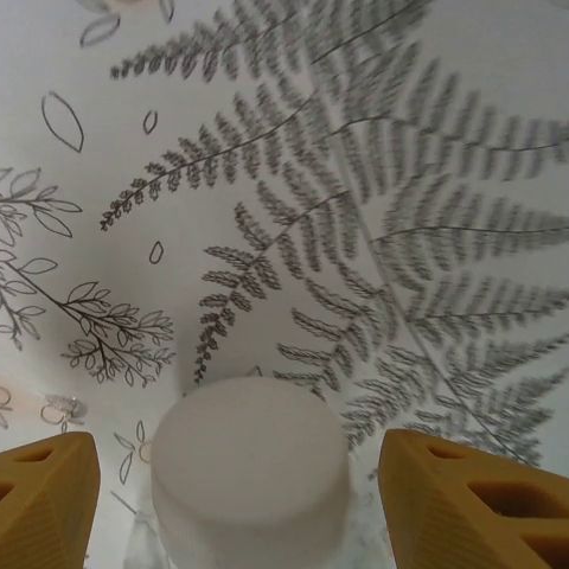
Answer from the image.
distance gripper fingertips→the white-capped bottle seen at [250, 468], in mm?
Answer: 6 millimetres
